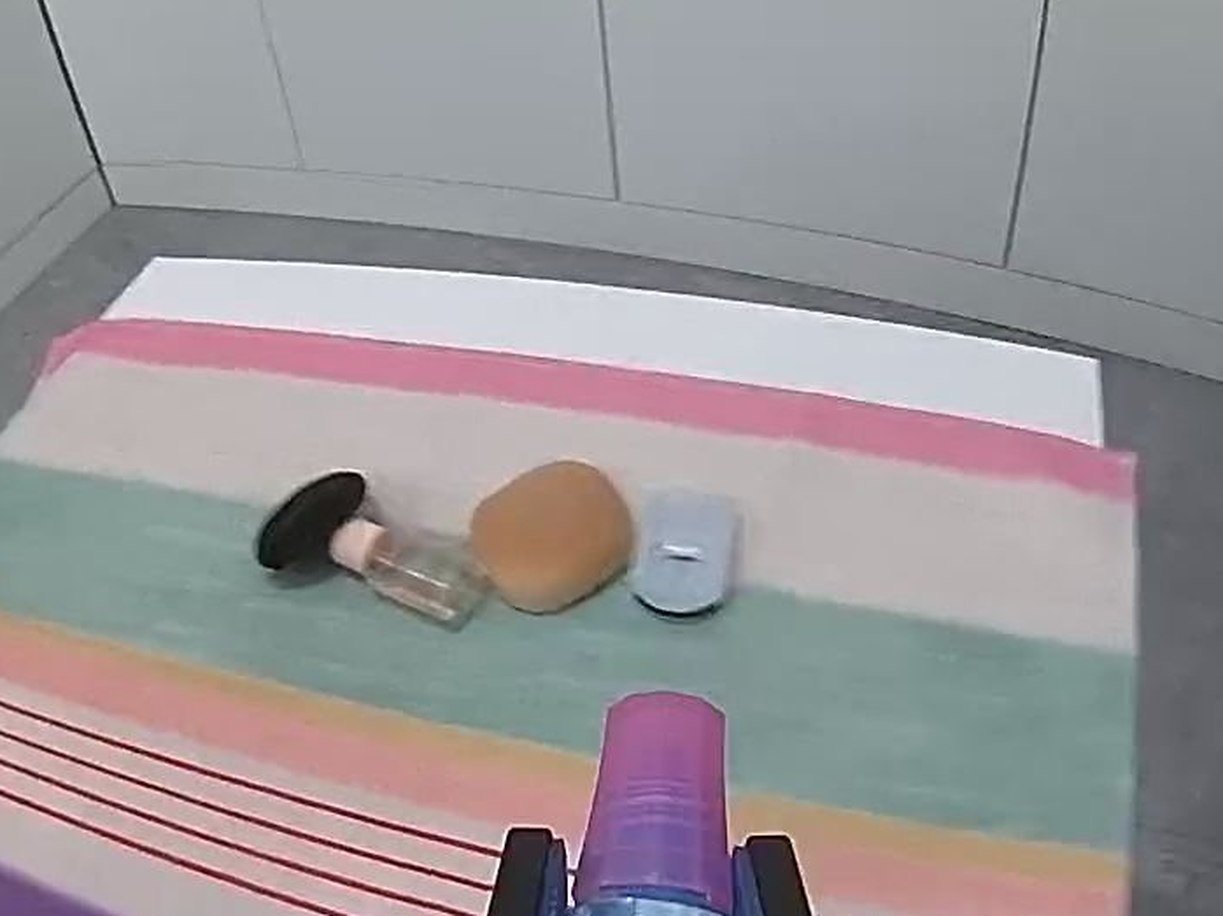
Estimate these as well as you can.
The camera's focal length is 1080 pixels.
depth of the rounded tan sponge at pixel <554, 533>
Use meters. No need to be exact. 0.41
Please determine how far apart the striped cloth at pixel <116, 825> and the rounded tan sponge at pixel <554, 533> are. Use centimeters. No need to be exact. 20
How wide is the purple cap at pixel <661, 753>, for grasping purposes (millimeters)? 15
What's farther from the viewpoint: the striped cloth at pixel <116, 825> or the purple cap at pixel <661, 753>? striped cloth
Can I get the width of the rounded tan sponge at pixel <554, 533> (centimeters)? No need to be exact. 6
